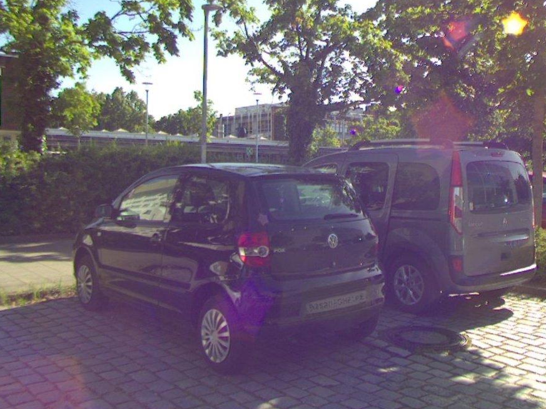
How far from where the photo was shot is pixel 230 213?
4.84m

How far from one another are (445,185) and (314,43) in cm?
1057

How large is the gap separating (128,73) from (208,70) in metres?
2.51

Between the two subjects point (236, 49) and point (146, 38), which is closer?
point (146, 38)

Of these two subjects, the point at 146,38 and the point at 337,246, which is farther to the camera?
the point at 146,38

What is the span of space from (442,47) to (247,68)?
6.41m

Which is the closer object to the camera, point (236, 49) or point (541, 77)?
point (541, 77)

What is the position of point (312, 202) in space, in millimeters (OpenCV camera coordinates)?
(333, -17, 5120)

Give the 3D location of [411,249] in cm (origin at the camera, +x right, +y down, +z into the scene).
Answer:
(149, 46, 662)

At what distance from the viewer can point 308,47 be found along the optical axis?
58.2ft

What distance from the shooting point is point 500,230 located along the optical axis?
6.54 meters

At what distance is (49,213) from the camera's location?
11.4m

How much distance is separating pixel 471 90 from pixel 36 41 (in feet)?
44.7

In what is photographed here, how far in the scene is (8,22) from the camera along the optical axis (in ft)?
37.6

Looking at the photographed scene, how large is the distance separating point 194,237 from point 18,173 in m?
7.25

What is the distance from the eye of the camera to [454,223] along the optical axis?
20.4 ft

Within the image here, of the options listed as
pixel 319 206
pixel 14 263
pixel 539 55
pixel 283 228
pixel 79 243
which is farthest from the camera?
pixel 14 263

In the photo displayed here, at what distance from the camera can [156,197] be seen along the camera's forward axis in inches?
222

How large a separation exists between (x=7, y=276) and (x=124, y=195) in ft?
8.79

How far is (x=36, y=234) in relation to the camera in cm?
1125

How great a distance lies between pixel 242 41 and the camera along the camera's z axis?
669 inches

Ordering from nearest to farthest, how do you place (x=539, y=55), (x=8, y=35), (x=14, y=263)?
(x=539, y=55) → (x=14, y=263) → (x=8, y=35)

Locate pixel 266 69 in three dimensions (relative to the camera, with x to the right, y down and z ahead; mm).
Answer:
(-183, -3871, 18315)
